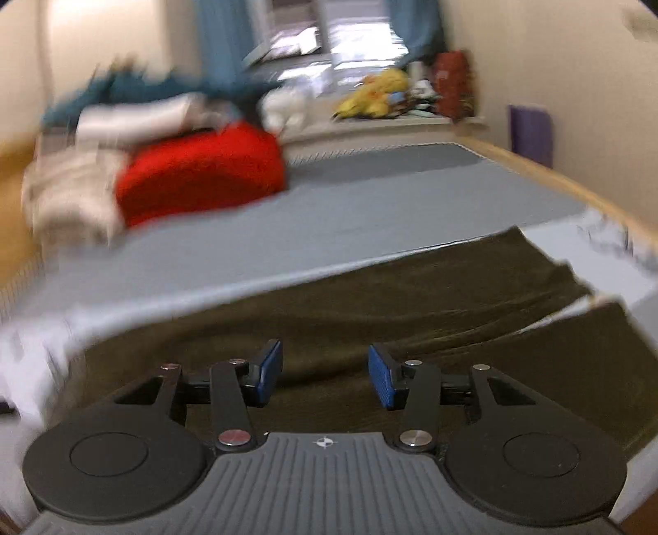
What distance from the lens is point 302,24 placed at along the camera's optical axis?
64.86 inches

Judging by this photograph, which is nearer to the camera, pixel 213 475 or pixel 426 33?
pixel 213 475

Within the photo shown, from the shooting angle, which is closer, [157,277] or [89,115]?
[157,277]

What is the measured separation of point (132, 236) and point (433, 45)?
6.188ft

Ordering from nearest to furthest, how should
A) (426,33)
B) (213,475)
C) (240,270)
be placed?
(213,475) → (240,270) → (426,33)

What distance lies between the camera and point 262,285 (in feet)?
2.01

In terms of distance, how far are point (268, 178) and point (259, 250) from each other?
0.34 m

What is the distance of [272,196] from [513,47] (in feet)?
4.68

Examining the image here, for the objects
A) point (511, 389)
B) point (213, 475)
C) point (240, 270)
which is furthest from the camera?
point (240, 270)

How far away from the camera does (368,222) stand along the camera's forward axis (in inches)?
30.93

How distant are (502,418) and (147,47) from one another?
1.73m

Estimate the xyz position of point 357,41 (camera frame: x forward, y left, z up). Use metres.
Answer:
(1.714, -0.230, 1.697)

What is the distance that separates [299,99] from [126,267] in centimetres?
112.0

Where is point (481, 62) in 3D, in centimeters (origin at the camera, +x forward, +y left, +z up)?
(106.5, -75.9, 104.1)

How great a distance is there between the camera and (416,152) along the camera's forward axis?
4.472ft

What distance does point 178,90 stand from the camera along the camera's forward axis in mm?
919

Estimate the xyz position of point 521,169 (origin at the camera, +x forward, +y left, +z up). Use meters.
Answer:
(0.938, -0.747, 0.411)

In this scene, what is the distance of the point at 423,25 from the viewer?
4.325 ft

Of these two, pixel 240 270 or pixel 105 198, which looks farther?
pixel 105 198

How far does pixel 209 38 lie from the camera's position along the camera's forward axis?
1.41 metres

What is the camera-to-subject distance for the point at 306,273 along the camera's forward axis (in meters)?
0.63

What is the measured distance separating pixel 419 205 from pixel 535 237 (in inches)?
13.59

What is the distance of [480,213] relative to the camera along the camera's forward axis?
0.74 m
